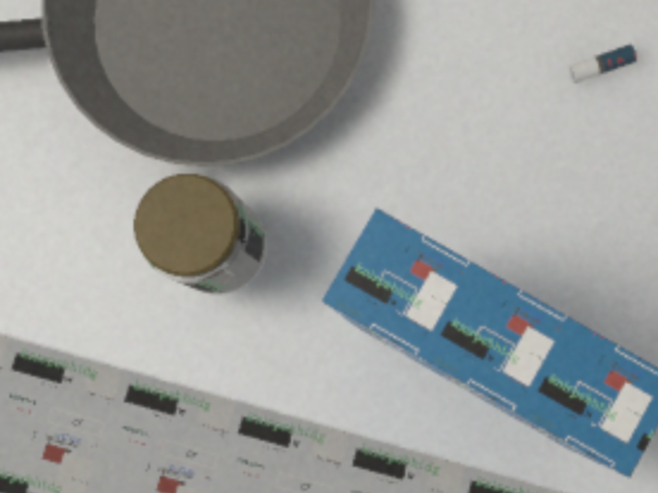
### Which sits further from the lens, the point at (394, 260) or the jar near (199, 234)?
jar near (199, 234)

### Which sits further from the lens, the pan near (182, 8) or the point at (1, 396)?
point at (1, 396)

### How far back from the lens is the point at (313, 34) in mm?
903

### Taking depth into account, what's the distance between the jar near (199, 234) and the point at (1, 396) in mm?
1165

